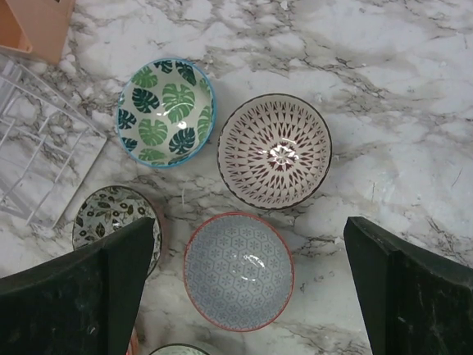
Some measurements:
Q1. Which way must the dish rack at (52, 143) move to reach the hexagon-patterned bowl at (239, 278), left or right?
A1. right

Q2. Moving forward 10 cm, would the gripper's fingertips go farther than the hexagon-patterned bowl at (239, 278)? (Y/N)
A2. Y

